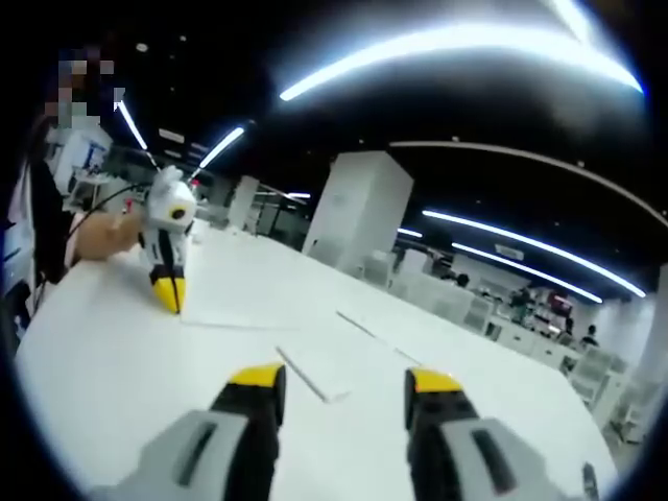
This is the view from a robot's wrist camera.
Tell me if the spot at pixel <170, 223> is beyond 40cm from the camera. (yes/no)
no

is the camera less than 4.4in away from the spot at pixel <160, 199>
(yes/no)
no

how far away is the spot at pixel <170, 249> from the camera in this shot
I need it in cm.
24.7cm

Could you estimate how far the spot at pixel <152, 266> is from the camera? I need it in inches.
8.3in

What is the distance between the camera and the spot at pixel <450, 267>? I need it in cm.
509.7cm

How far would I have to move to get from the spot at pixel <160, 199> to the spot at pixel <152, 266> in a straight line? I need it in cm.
9.1cm

